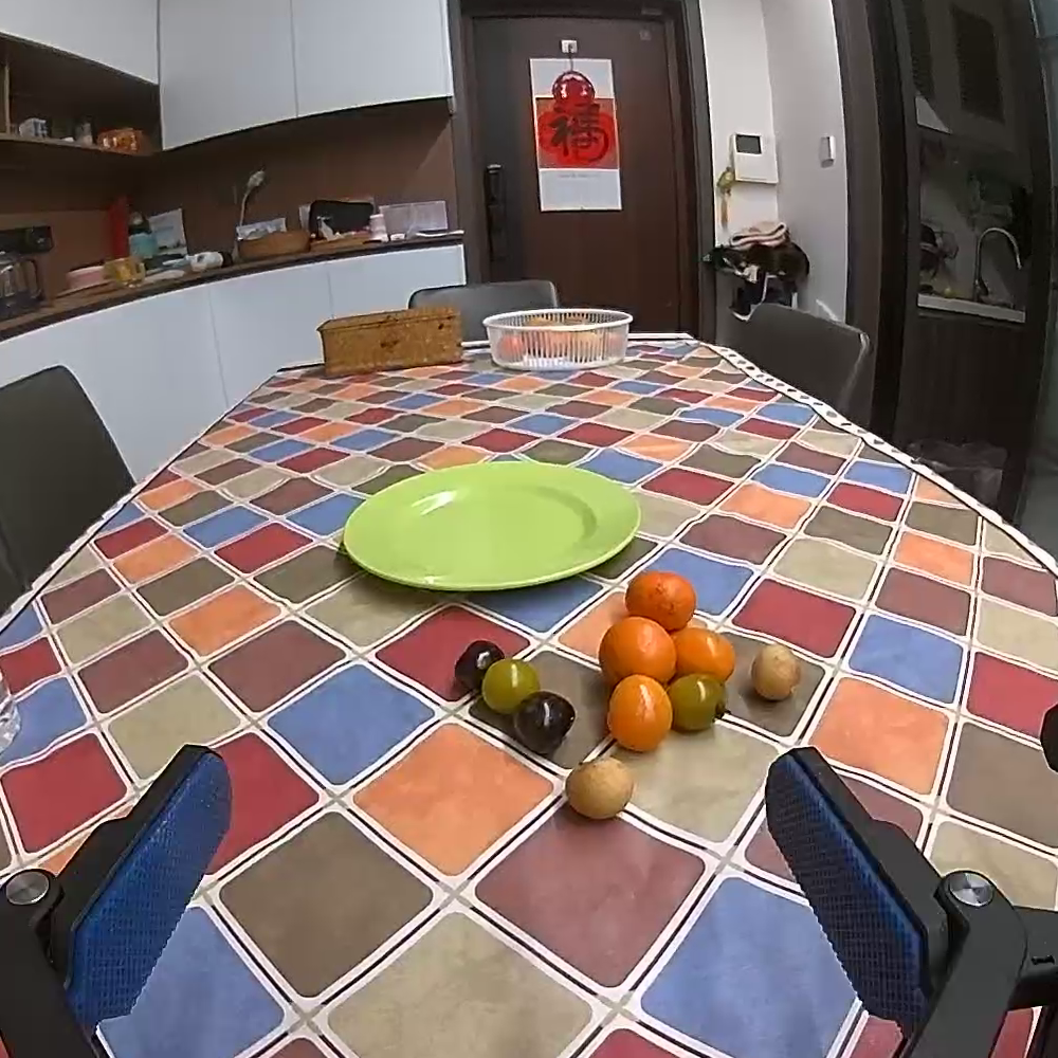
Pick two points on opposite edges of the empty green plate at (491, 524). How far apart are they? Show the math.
Real size: about 21.7 cm
Edges: (344, 532), (638, 519)
Apparent size = sqrt((638 - 344)^2 + (532 - 519)^2) = 294 px
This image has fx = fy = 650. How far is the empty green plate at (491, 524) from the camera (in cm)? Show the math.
Depth = focal length * real size / apparent size = 650 * 21.7 / 294 = 48.0 cm
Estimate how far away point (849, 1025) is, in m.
0.156
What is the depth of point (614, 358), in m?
1.068
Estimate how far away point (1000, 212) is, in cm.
198.3
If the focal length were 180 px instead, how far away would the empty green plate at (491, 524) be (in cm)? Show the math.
Depth = focal length * real size / apparent size = 180 * 21.7 / 294 = 13.3 cm
